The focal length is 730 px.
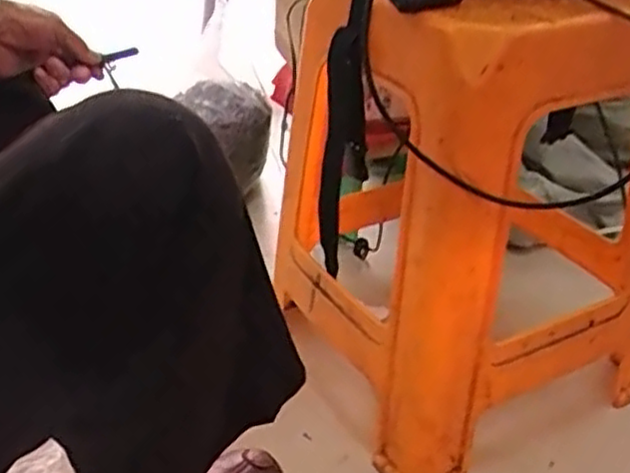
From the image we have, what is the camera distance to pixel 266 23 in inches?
85.30

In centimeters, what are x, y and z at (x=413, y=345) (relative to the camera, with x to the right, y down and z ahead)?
(9.8, 10.9, 72.9)

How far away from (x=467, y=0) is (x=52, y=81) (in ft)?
1.262

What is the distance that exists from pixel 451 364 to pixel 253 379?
0.235m

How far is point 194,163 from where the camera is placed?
0.423 metres

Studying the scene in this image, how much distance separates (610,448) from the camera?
0.832 metres

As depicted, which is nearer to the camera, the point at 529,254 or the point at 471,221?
the point at 471,221

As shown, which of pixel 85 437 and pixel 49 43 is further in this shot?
pixel 49 43

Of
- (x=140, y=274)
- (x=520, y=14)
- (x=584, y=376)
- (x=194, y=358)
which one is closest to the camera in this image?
(x=140, y=274)

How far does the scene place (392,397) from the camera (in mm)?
766

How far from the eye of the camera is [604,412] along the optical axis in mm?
881

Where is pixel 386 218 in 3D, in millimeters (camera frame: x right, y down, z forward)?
(109, -28, 1118)

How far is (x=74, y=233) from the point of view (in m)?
0.391

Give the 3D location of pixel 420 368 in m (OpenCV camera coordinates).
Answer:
(0.105, 0.132, 0.728)

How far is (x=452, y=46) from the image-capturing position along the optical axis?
0.624 m

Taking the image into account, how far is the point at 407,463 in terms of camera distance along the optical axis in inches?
30.35

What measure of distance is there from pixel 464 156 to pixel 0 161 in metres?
0.480

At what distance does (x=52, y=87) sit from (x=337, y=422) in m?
0.483

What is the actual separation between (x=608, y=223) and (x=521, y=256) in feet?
0.490

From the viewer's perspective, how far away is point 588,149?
1329 millimetres

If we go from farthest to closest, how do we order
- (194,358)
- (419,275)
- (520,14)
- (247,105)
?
(247,105) > (419,275) > (520,14) > (194,358)

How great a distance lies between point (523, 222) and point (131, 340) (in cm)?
74.7

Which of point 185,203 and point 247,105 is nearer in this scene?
point 185,203
